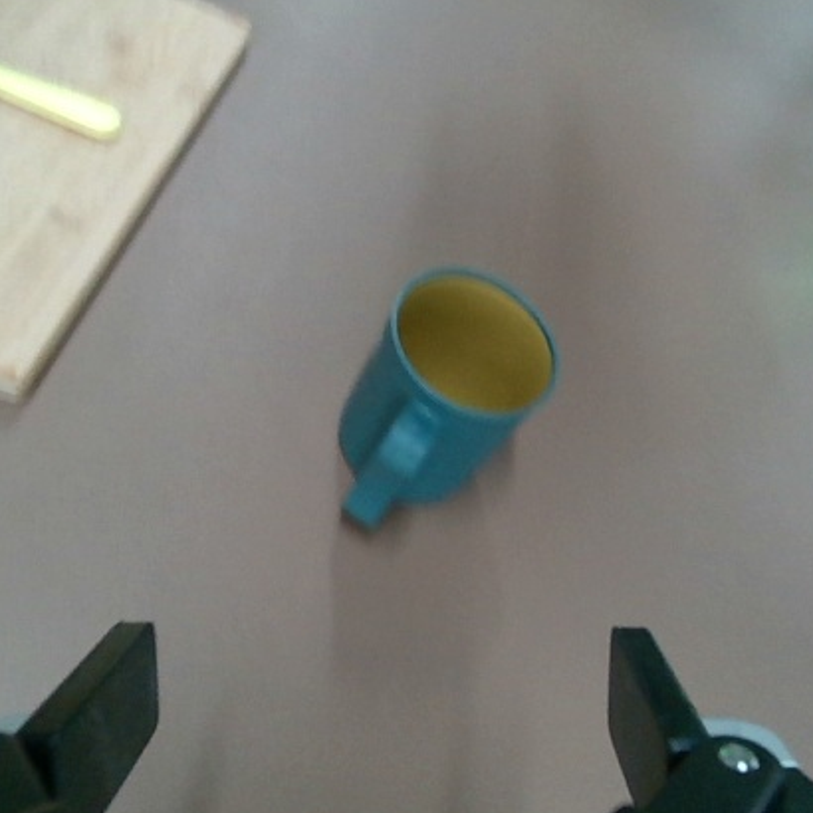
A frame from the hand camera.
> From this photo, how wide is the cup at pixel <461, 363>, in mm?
Looks like 71 millimetres.
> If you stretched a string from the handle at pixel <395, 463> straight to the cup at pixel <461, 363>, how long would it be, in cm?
Roughly 8.1 centimetres.
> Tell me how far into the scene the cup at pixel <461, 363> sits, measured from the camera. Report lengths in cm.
About 38.1 centimetres from the camera.
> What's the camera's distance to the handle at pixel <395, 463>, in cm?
The camera is 31.8 centimetres from the handle at pixel <395, 463>.
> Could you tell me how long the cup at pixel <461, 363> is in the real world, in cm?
About 12.0 centimetres, I think.
